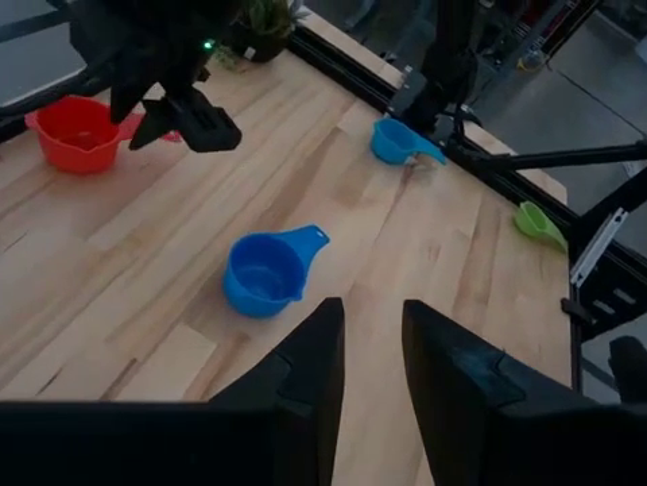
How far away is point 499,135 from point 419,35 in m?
0.954

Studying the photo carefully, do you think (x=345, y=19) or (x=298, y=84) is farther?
(x=345, y=19)

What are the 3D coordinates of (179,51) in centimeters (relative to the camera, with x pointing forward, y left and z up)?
(35.8, 11.6, 15.5)

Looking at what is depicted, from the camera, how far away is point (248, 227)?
0.516 meters

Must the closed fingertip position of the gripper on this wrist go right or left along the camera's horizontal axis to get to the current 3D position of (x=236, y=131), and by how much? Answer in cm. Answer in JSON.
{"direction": "left", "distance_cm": 9.1}

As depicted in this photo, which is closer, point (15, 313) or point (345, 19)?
point (15, 313)

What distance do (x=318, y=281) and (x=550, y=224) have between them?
1.584ft

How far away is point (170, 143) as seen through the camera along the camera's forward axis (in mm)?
542

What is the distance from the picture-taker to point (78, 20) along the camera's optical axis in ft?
1.057

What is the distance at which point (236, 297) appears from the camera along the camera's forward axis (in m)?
0.428

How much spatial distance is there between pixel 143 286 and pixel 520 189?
68.7 cm

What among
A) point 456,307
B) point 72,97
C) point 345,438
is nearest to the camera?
point 345,438

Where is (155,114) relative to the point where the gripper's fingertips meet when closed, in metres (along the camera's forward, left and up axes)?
(0.285, 0.163, 0.135)

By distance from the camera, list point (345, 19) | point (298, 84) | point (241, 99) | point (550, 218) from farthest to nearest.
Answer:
point (345, 19) > point (550, 218) > point (298, 84) > point (241, 99)

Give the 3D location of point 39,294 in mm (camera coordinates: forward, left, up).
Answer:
(383, 245, -45)

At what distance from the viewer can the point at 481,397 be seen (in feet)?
0.201

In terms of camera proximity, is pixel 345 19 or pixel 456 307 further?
pixel 345 19

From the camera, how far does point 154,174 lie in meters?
0.506

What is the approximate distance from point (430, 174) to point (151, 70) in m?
0.504

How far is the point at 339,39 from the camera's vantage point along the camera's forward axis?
0.864 meters

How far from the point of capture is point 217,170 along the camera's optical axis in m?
0.550

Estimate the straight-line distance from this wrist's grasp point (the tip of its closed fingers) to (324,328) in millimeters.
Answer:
27

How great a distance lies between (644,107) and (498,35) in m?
2.130

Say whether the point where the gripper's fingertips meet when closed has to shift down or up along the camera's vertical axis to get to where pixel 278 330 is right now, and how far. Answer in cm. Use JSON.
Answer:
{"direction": "down", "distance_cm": 7.0}

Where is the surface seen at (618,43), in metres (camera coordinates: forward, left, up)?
(5.036, -3.505, 2.366)

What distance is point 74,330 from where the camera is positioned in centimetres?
37.8

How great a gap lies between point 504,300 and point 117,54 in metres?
0.564
